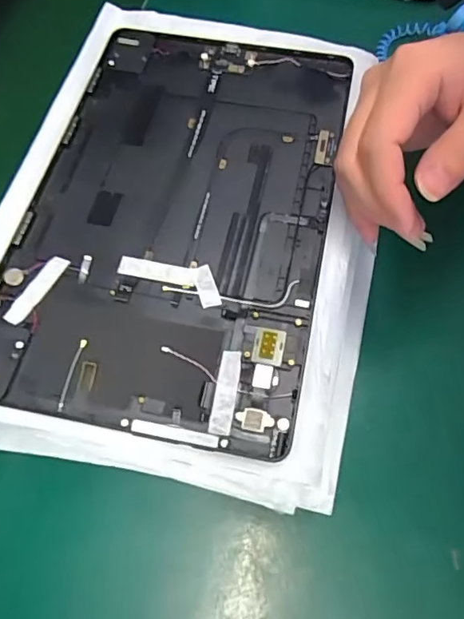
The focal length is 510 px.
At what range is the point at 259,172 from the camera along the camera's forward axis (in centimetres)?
29.7

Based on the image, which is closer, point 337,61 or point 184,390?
point 184,390

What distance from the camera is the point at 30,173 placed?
0.30 m

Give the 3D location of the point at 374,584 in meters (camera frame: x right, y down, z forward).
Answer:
(0.081, 0.153, 0.301)

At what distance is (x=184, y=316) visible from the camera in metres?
0.27

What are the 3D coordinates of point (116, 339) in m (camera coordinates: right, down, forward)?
(-0.057, 0.014, 0.263)

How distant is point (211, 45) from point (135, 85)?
0.06 meters

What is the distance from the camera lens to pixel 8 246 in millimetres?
285

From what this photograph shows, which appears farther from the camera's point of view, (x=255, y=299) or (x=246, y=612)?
(x=246, y=612)

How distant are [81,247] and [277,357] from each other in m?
0.12

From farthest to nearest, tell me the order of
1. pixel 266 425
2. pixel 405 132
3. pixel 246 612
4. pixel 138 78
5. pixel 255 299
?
1. pixel 138 78
2. pixel 246 612
3. pixel 255 299
4. pixel 266 425
5. pixel 405 132

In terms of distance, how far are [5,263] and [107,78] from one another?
0.468 feet

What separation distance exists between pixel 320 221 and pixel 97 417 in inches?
5.99

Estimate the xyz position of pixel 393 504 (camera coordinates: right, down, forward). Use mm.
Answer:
(97, 115, 313)

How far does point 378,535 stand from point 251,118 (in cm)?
26.3

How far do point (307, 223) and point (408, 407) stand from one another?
0.466ft

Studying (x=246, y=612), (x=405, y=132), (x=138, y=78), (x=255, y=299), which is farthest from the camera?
(x=138, y=78)

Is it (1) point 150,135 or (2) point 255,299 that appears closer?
(2) point 255,299

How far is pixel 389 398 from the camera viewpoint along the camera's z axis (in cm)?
33.3

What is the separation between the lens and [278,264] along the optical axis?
0.27 m

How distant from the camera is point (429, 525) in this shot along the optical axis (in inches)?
12.10

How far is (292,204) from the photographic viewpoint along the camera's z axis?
28.6 centimetres

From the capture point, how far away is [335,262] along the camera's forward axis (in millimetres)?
278
